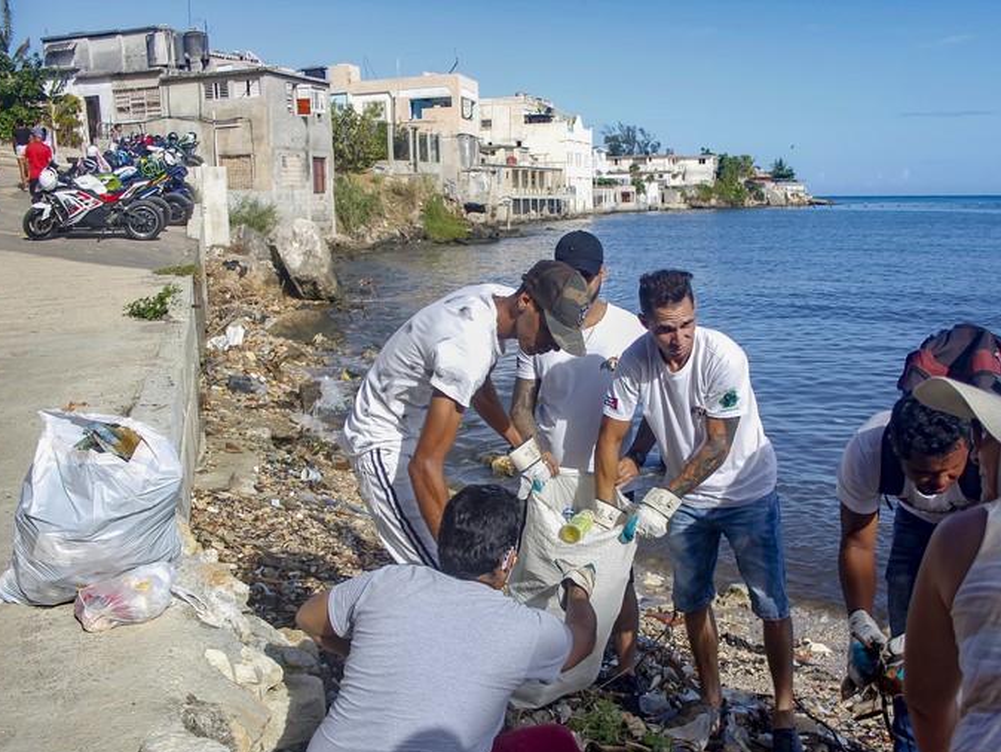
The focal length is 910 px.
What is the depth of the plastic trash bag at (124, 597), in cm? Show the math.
Endpoints: (74, 615), (175, 576)
Physical size ≈ 38.0 cm
Apparent size = √((175 − 74)² + (615 − 576)²) = 108 px
Distance = focal length × physical size / apparent size = 910 × 38.0 / 108 = 320.2 cm
